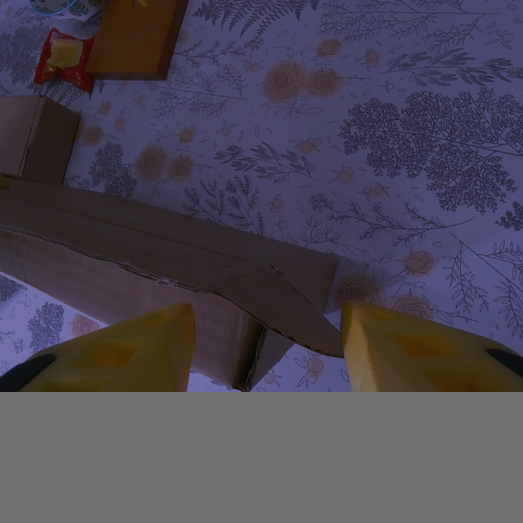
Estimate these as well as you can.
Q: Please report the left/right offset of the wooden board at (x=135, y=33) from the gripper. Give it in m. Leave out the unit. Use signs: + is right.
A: -0.159
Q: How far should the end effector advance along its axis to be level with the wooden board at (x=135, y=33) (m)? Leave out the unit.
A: 0.375
